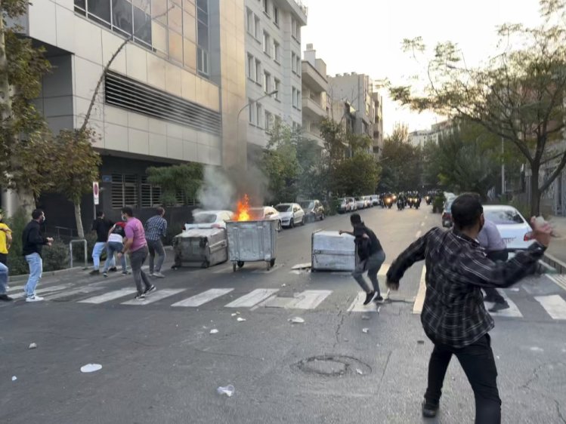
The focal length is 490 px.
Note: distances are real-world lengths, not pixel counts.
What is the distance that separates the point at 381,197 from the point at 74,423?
5699 cm

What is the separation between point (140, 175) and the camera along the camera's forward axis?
23.0m

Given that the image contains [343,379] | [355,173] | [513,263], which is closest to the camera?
[513,263]

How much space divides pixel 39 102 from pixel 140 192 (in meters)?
6.77

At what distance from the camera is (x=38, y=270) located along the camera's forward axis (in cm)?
857

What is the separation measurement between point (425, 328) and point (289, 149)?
87.6ft

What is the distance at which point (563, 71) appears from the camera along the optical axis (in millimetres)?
13861

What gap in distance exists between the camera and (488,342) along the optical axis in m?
2.97

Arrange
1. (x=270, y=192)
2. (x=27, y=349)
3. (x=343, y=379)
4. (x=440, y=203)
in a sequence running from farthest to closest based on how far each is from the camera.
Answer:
(x=440, y=203) > (x=270, y=192) > (x=27, y=349) > (x=343, y=379)

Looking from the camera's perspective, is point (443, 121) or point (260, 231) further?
point (443, 121)

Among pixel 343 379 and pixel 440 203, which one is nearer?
pixel 343 379

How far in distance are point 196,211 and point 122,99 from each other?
6.56 meters

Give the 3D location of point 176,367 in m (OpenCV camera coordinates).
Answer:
(-1.07, 1.56, 4.86)

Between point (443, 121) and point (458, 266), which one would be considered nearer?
point (458, 266)

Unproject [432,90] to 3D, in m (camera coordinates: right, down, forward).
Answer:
(4.99, -4.04, 16.18)

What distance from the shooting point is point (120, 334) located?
20.3 feet

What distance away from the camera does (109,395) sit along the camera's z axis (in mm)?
4153

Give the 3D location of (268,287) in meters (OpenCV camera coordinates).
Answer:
(-0.28, 1.49, 9.52)

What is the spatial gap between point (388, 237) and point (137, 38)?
13269 millimetres

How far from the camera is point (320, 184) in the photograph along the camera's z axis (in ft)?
130

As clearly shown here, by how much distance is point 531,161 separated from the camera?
51.0 feet

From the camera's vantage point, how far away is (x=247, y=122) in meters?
31.1

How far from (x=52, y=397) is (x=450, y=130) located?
107 ft
